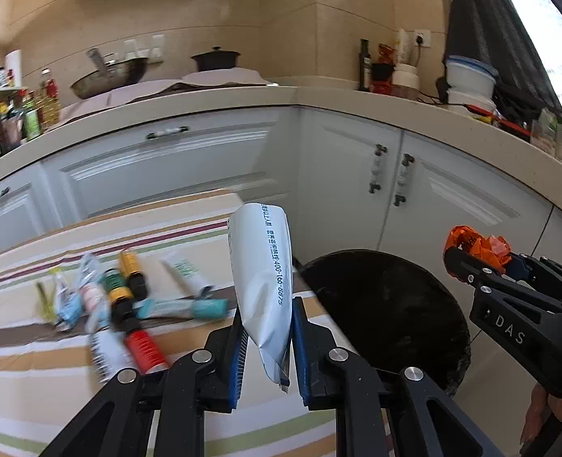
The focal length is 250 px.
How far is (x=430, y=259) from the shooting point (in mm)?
466

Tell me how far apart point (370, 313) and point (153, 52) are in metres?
1.240

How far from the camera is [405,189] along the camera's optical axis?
0.490 meters

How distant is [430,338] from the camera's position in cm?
31.8

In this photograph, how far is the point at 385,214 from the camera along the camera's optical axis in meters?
0.564

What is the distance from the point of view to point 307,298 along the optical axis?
0.725 ft

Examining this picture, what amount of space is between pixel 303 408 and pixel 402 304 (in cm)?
31.2

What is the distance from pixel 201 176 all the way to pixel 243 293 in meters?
0.679

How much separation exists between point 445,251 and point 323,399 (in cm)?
15.0

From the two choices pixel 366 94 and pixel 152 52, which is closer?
pixel 366 94

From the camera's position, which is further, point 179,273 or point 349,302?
point 349,302

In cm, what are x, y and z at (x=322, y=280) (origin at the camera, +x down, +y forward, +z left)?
(8.2, 38.7, -6.7)

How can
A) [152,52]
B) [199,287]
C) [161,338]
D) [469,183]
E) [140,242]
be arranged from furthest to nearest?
[152,52], [469,183], [140,242], [199,287], [161,338]

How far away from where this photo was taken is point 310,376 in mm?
69

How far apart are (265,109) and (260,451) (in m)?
0.778

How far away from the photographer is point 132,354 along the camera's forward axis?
0.144m

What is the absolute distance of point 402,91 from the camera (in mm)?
752

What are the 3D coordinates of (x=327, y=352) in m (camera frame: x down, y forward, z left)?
(0.043, 0.079, -0.017)

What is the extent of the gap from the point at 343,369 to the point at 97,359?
166mm

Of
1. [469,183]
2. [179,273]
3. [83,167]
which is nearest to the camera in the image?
[179,273]

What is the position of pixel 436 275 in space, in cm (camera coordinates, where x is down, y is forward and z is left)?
(9.6, 45.8, -33.8)

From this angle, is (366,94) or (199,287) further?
(366,94)

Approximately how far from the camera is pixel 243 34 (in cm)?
98.2
